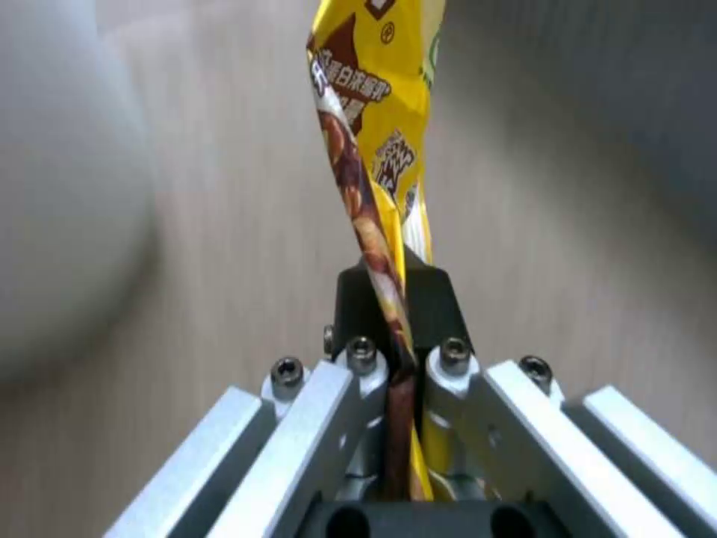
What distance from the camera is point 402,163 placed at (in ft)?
0.44

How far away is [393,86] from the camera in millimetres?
122

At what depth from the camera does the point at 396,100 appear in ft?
0.41
